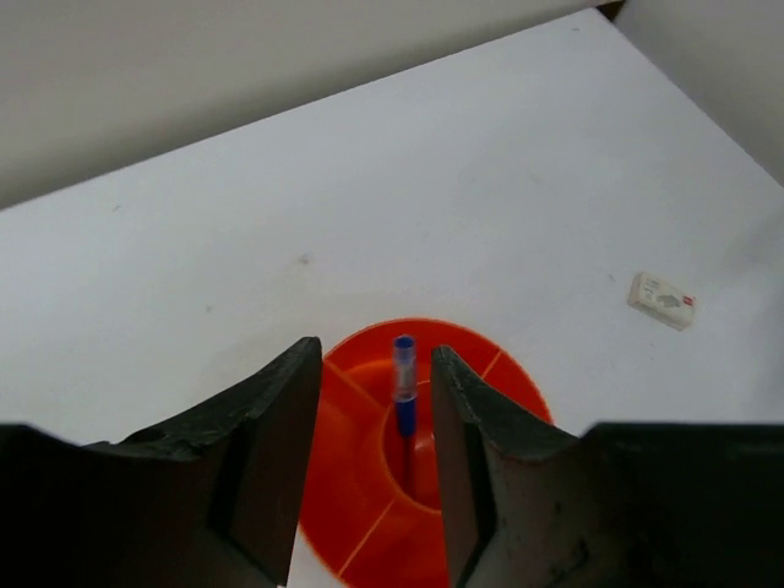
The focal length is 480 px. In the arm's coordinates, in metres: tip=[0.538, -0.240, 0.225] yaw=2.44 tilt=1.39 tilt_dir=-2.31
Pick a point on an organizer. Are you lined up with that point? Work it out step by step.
Organizer: at (368, 478)
Spot straight below the gripper: (336, 437)
Error right in the picture ≈ 0.015 m
Error up in the picture ≈ -0.021 m
Picture right, in the arm's axes = (cos(yaw), sin(yaw)) = (cos(2.44), sin(2.44)) = (-0.764, 0.645)
Picture up, in the arm's axes = (-sin(yaw), cos(yaw)) = (-0.645, -0.764)
Move = error right * picture right + error up * picture up = 0.015 * (-0.764, 0.645) + (-0.021) * (-0.645, -0.764) = (0.002, 0.026) m
Goal = tip + move = (0.538, -0.240) + (0.002, 0.026) = (0.540, -0.214) m
Length of the move = sqrt(0.002^2 + 0.026^2) = 0.026 m
Lined up (within 0.02 m)? 0.026 >= 0.02, so no
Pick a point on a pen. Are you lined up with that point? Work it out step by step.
Pen: at (404, 380)
Spot straight below the gripper: (336, 437)
Error right in the picture ≈ 0.025 m
Error up in the picture ≈ 0.016 m
Picture right, in the arm's axes = (cos(yaw), sin(yaw)) = (cos(2.44), sin(2.44)) = (-0.764, 0.645)
Picture up, in the arm's axes = (-sin(yaw), cos(yaw)) = (-0.645, -0.764)
Move = error right * picture right + error up * picture up = 0.025 * (-0.764, 0.645) + 0.016 * (-0.645, -0.764) = (-0.029, 0.004) m
Goal = tip + move = (0.538, -0.240) + (-0.029, 0.004) = (0.509, -0.236) m
Length of the move = sqrt((-0.029)^2 + 0.004^2) = 0.029 m
Lined up (within 0.02 m)? 0.029 >= 0.02, so no
